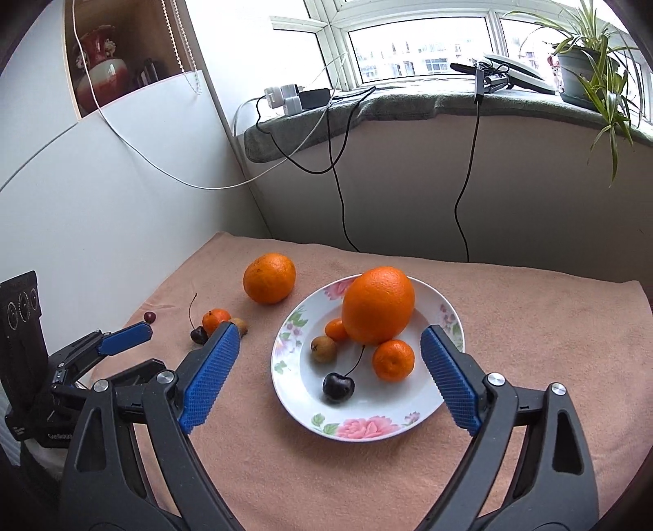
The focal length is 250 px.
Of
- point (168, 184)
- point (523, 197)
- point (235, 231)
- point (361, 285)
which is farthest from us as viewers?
point (235, 231)

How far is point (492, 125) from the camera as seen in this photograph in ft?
0.870

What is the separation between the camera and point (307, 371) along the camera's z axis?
225 millimetres

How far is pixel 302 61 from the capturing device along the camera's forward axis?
2.547 feet

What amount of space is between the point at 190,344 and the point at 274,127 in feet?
1.388

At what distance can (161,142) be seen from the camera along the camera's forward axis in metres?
0.384

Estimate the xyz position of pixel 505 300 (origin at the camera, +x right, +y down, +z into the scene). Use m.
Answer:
(0.198, 0.046, 0.226)

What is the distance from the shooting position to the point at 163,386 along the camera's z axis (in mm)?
60

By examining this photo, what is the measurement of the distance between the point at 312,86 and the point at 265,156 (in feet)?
1.989

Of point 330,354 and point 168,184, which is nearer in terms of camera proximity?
point 330,354

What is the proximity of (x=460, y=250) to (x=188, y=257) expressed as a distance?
553 millimetres

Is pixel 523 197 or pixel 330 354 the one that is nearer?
pixel 330 354

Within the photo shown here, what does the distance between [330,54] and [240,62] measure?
59.8 centimetres

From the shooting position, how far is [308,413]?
17.9cm

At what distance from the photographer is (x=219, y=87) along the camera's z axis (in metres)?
0.453

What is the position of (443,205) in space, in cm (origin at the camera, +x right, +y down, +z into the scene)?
(19.3, -8.8, 38.3)

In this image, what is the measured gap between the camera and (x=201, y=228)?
509 millimetres

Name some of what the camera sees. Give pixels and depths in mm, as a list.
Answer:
- plate [367,429]: 156 mm
- big orange [378,304]: 204 mm
